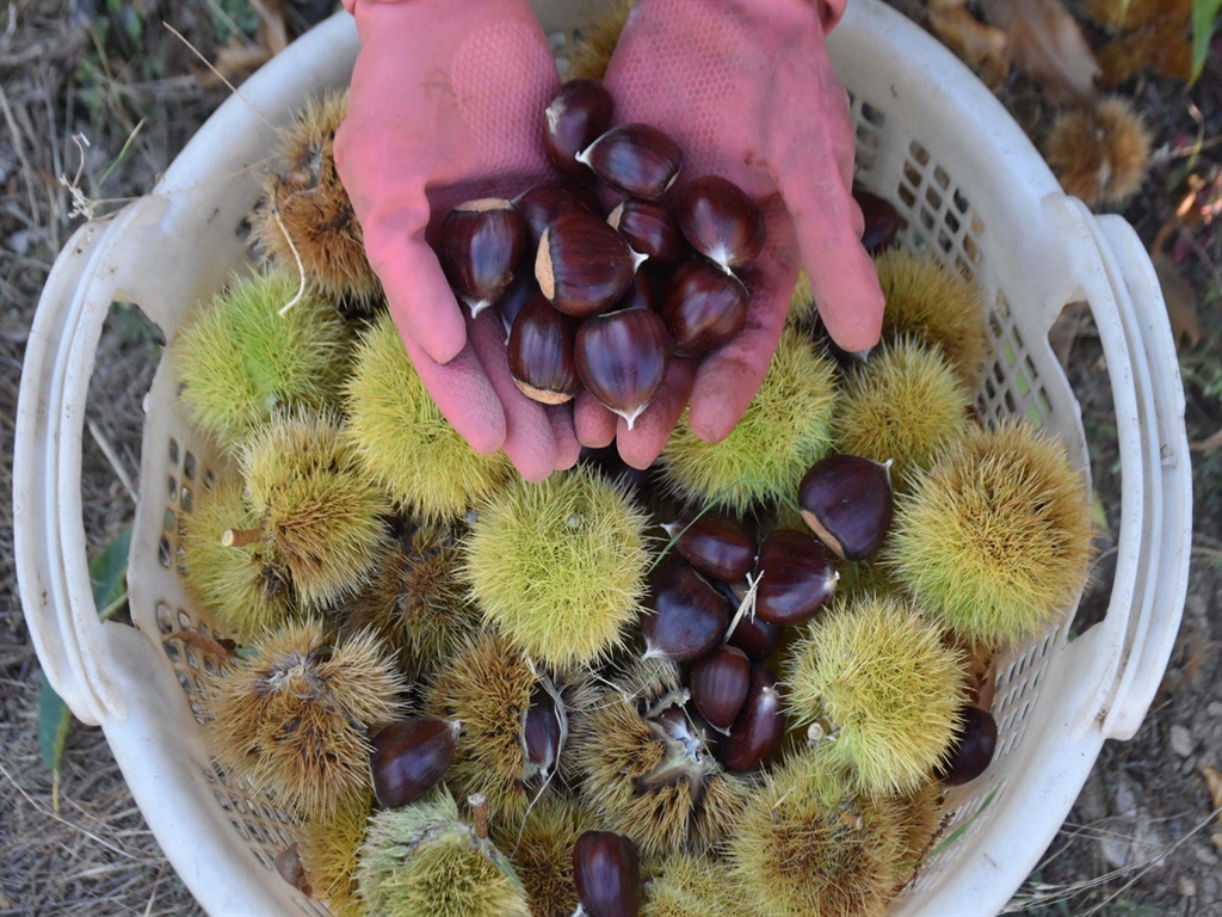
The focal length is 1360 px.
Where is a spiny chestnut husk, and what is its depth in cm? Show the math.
Position in the image: (877, 691)
Opposite edges: (841, 603), (919, 783)
Size in the image = √((919 - 841)² + (783 - 603)²) = 196 px
True size ≈ 6.4 cm
Depth = focal length · true size / size in the image = 1360 · 6.4 / 196 = 44.4 cm
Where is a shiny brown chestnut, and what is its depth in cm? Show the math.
Position in the image: (481, 250)
Opposite edges: (473, 317), (491, 197)
Size in the image = √((491 - 473)² + (317 - 197)²) = 121 px
True size ≈ 4.1 cm
Depth = focal length · true size / size in the image = 1360 · 4.1 / 121 = 46.1 cm
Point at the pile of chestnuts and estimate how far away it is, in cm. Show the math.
Position in the image: (606, 260)
Opposite edges: (471, 314), (741, 190)
Size in the image = √((741 - 471)² + (314 - 190)²) = 297 px
True size ≈ 10.0 cm
Depth = focal length · true size / size in the image = 1360 · 10.0 / 297 = 45.8 cm
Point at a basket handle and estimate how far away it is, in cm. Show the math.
Position in the image: (1143, 477)
Opposite edges: (1118, 216), (1136, 726)
Size in the image = √((1136 - 1118)² + (726 - 216)²) = 510 px
True size ≈ 16.8 cm
Depth = focal length · true size / size in the image = 1360 · 16.8 / 510 = 44.8 cm
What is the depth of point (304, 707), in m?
0.448
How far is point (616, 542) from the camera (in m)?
0.446
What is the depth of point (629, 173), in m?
0.459
